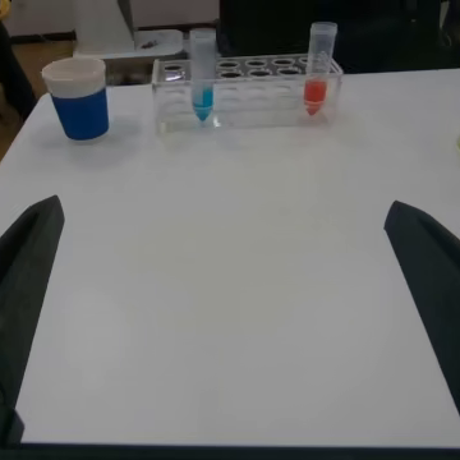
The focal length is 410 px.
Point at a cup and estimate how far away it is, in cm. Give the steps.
Pixel: (86, 119)
Endpoints: (73, 57), (77, 139)
Size in pixels = √((77 - 73)² + (139 - 57)²) = 82 px
Actual size ≈ 10.5 cm
Depth = focal length × actual size / size in pixels = 410 × 10.5 / 82 = 52.5 cm
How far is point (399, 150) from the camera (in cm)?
49.7
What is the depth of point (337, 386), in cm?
28.3
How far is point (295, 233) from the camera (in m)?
0.398
